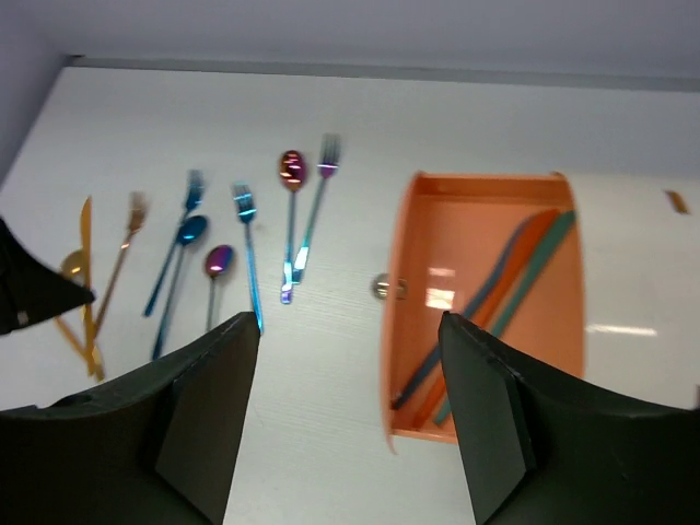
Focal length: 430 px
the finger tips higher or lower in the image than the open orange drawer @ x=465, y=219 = Lower.
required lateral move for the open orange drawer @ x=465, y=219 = Right.
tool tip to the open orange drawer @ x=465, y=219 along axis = 16.4 cm.
